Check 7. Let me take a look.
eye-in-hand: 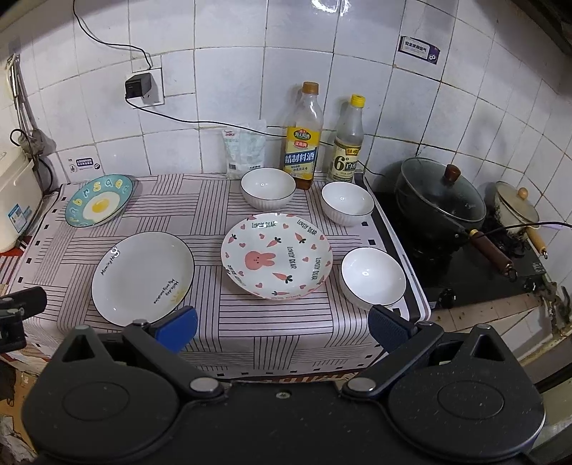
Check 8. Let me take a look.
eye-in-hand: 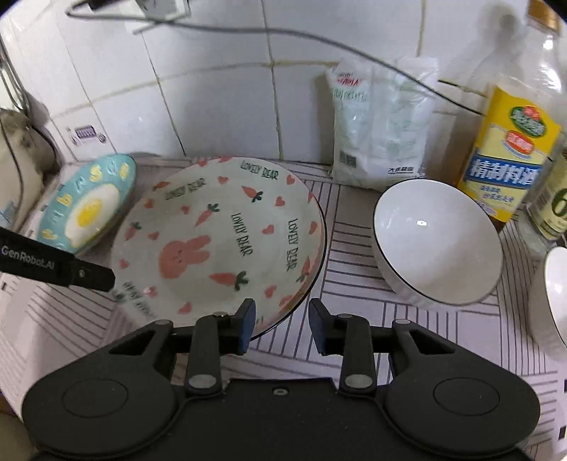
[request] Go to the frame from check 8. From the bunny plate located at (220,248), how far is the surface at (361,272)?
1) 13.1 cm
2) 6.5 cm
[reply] 1) 13.1 cm
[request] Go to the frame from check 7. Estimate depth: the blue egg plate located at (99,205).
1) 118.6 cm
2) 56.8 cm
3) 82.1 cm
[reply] 2) 56.8 cm
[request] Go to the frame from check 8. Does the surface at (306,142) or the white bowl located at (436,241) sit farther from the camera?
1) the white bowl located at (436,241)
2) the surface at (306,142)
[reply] 2) the surface at (306,142)
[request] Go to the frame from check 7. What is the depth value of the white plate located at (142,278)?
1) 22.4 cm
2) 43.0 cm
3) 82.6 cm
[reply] 2) 43.0 cm
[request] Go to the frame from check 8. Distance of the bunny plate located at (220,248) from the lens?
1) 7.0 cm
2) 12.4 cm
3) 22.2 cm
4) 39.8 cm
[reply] 3) 22.2 cm
